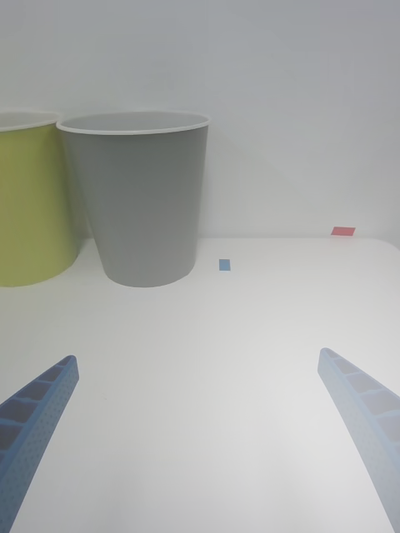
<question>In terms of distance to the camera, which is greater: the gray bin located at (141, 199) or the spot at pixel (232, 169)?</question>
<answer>spot at pixel (232, 169)</answer>
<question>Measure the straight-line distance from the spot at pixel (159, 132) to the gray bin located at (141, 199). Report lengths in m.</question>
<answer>0.089</answer>
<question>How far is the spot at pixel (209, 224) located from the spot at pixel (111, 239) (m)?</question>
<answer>0.229</answer>
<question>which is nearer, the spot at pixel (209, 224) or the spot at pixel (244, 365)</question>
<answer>spot at pixel (244, 365)</answer>
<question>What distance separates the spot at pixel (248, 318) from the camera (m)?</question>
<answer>0.435</answer>
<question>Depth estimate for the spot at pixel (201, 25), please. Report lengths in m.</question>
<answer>0.464</answer>
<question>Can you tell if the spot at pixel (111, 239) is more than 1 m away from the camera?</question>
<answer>No</answer>
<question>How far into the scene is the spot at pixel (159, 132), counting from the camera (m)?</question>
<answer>0.372</answer>
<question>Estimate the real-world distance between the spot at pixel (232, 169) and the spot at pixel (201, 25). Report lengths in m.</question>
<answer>0.213</answer>
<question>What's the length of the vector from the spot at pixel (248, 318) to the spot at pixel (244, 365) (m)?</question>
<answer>0.082</answer>
